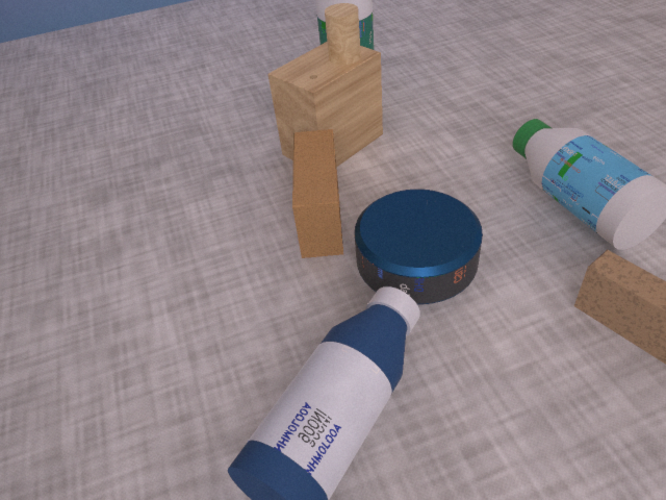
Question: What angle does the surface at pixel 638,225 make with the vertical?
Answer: 0 degrees

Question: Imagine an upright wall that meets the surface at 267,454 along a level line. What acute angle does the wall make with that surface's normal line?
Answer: 8 degrees

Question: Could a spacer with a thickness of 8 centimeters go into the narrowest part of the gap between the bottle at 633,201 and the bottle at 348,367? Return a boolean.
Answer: true

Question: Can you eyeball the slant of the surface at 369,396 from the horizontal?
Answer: 56 degrees

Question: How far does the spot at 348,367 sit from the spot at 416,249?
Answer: 10 centimeters

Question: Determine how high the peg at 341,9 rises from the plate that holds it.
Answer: 4 centimeters

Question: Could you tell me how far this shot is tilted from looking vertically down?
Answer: 45 degrees

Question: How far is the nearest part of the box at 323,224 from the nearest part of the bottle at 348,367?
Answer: 6 centimeters

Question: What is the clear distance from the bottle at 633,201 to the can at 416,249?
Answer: 7 centimeters

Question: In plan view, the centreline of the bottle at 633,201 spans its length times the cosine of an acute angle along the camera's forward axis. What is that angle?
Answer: 20 degrees

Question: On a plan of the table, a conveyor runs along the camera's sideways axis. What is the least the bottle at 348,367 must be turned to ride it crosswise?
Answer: 37 degrees

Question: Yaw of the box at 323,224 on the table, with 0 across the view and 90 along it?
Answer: 88 degrees

